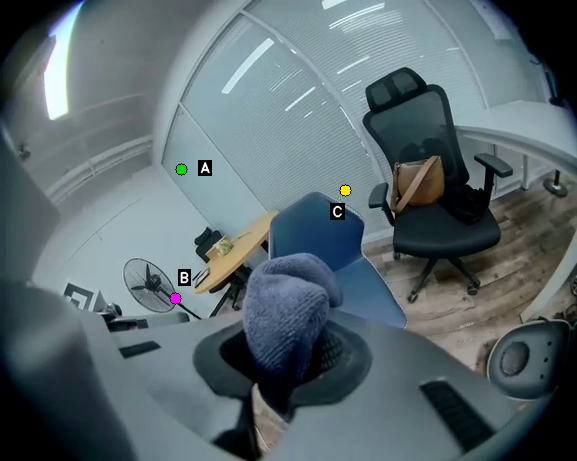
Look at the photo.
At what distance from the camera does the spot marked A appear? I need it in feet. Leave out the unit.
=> 4.7
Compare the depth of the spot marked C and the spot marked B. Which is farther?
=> spot marked B
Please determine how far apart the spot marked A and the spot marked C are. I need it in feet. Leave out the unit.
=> 6.5
